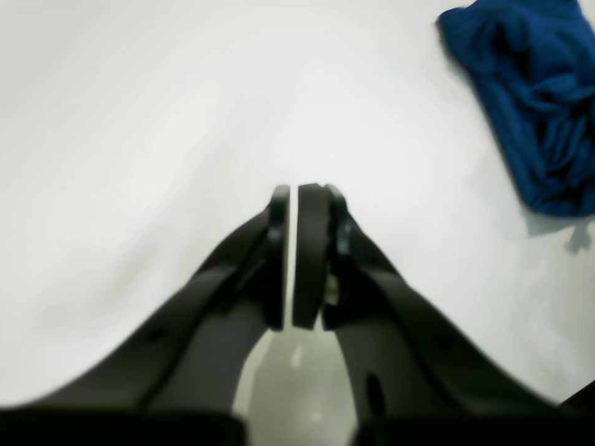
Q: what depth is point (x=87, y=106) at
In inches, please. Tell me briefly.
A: From the lens, point (x=87, y=106) is about 7.2 inches away.
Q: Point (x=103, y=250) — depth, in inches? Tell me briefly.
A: From the viewpoint of this photo, point (x=103, y=250) is 6.8 inches away.
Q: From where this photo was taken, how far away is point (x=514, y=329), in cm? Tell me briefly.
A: The camera sees point (x=514, y=329) at a depth of 24.2 centimetres.
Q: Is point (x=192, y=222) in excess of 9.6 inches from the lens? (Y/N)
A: N
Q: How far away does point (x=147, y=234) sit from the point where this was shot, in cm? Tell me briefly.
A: The camera sees point (x=147, y=234) at a depth of 17.9 centimetres.
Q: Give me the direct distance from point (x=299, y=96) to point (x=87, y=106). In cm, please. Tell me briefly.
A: The distance from point (x=299, y=96) to point (x=87, y=106) is 12.2 centimetres.
